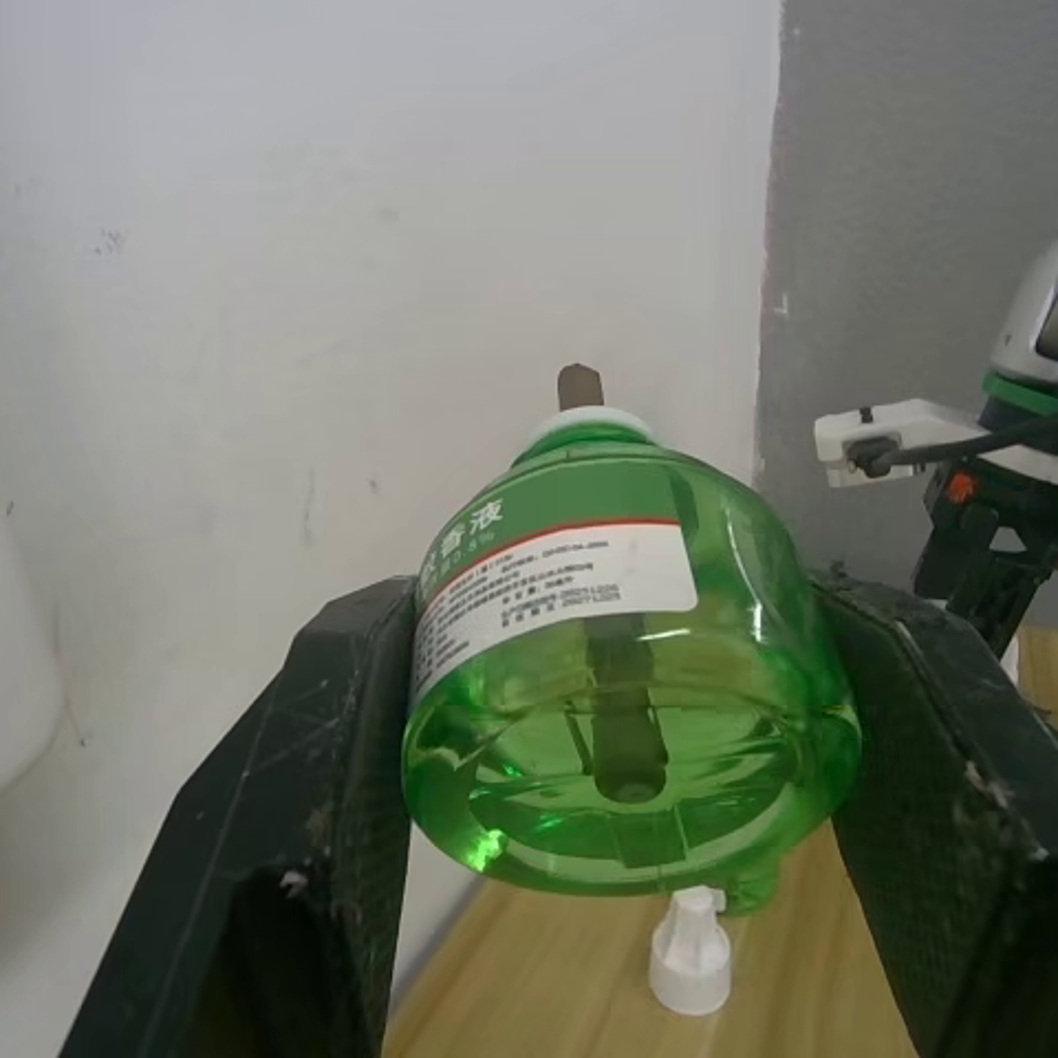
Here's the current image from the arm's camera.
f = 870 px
Which direction on screen, down or up, brings the green bottle to the small white cap near column 688, row 968?
down
When the small white cap near column 688, row 968 is moved over to the green bottle, does it end up farther from the camera or closer to it?
closer
Hey, quick question: would the green bottle be too wide for the gripper if the fingers open to 5.9 cm? (yes/no)
no
